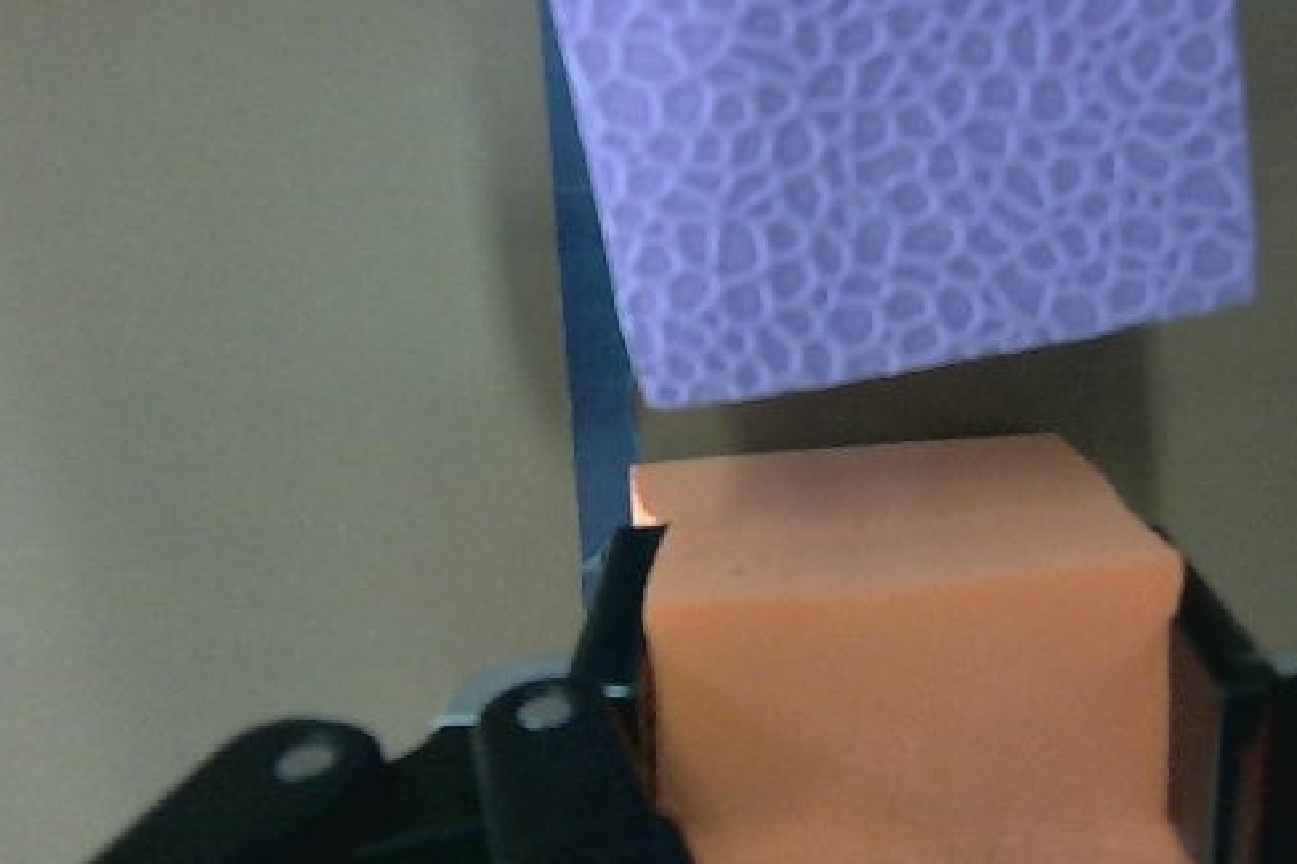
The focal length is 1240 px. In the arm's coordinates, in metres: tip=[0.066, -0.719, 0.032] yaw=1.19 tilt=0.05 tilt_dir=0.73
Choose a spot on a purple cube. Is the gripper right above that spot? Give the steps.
Purple cube: at (891, 25)
Where the gripper would land: (895, 587)
Gap right in the image ≈ -0.004 m
Gap up in the image ≈ 0.071 m
Image right, in the arm's axes = (cos(yaw), sin(yaw)) = (cos(1.19), sin(1.19)) = (0.372, 0.928)
Image up, in the arm's axes = (-sin(yaw), cos(yaw)) = (-0.928, 0.372)
Move = gap right · image right + gap up · image up = -0.004 · (0.372, 0.928) + 0.071 · (-0.928, 0.372) = (-0.067, 0.023) m
Goal = tip + move = (0.066, -0.719) + (-0.067, 0.023) = (-0.001, -0.696) m
Distance to move = √((-0.067)² + 0.023²) = 0.071 m
Lined up (within 0.02 m)? 0.071 ≥ 0.02, so no
